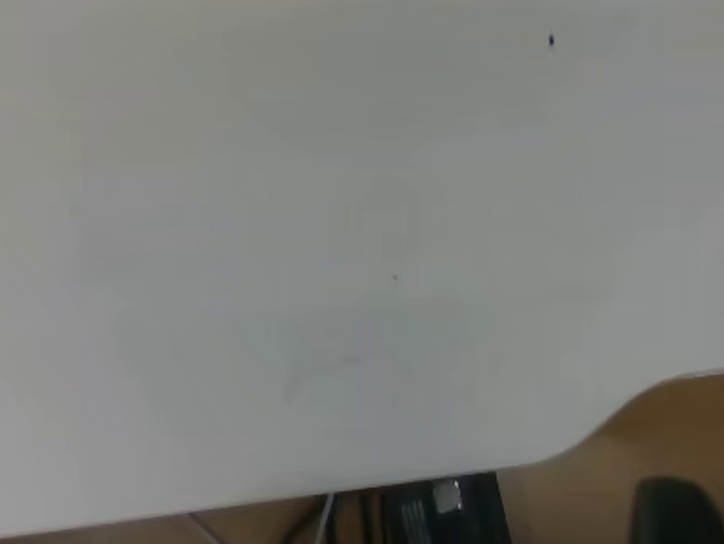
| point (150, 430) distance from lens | 417 mm |
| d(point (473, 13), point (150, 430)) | 199 mm |
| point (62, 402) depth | 420 mm |
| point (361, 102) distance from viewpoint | 429 mm |
